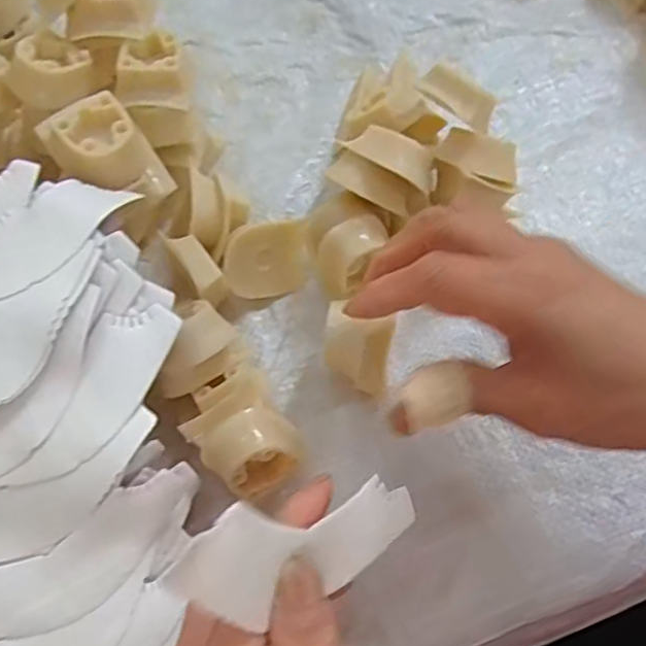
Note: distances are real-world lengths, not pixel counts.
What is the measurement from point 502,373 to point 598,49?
0.956 ft

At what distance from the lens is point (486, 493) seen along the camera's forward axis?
1.003 ft

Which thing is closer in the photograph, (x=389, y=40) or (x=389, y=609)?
(x=389, y=609)

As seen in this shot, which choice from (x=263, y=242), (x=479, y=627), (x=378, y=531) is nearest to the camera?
(x=378, y=531)

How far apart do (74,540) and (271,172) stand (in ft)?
0.758

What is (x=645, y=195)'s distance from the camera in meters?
0.378

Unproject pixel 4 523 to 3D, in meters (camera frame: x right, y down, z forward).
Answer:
(-0.125, 0.079, 0.249)

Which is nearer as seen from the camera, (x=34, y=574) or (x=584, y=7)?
(x=34, y=574)

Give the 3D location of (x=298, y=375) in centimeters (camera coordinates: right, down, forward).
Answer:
(-1.3, 2.7, 33.1)

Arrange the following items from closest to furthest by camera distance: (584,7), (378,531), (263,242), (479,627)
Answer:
1. (378,531)
2. (479,627)
3. (263,242)
4. (584,7)

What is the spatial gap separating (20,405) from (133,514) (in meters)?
0.061

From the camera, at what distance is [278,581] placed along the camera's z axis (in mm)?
190

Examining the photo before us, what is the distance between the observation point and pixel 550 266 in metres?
0.213

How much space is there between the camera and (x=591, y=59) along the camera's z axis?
41.6 cm

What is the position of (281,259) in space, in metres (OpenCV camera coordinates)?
(-0.022, -0.033, 0.339)

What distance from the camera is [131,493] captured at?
252 millimetres

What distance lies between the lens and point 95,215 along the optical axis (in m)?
0.261

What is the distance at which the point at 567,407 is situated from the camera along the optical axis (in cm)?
21.4

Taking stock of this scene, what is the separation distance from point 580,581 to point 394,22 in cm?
34.6

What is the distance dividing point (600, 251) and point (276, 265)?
18.0cm

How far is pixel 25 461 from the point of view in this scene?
24.2 centimetres

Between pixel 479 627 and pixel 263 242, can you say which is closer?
pixel 479 627

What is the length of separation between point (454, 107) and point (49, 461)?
23.5 centimetres
